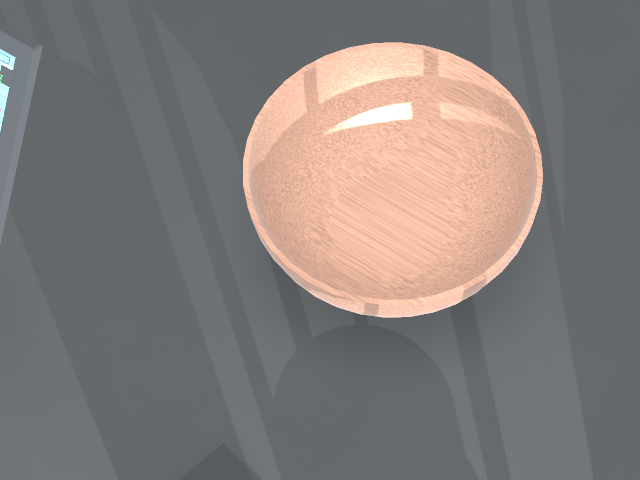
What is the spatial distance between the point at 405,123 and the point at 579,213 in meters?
0.109

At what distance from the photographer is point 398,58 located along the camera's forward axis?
1176 millimetres

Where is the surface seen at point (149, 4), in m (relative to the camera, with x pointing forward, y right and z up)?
(1.261, -0.100, 0.139)

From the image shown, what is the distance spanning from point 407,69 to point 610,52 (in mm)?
136

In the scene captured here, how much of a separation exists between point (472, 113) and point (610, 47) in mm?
113

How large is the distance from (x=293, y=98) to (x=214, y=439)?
0.626 feet

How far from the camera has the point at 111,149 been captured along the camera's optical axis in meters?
1.216

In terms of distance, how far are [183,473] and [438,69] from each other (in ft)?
0.856

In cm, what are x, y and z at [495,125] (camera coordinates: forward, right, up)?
(117.5, 9.6, 6.3)

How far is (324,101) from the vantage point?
118.6 cm

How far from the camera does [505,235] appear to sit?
1.157 metres

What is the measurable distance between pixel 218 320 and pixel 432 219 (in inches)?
5.20

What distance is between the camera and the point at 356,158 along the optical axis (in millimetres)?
1204

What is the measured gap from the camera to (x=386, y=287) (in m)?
1.168

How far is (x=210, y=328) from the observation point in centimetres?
116.5

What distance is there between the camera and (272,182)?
3.842ft

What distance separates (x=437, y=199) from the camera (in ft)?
3.922

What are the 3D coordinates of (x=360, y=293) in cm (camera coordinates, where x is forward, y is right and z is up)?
(116.1, 2.2, -2.9)
